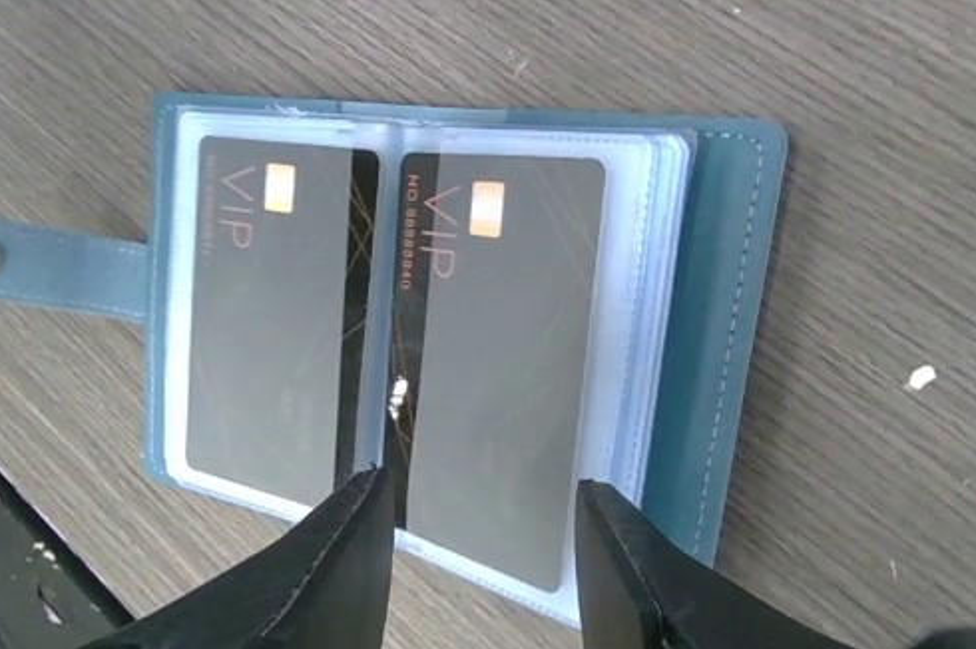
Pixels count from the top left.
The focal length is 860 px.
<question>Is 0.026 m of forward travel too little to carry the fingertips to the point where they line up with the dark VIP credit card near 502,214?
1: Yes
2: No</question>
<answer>1: Yes</answer>
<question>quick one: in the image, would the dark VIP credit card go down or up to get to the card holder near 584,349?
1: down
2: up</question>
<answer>1: down</answer>
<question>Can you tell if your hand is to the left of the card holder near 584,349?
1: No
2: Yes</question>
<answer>2: Yes</answer>
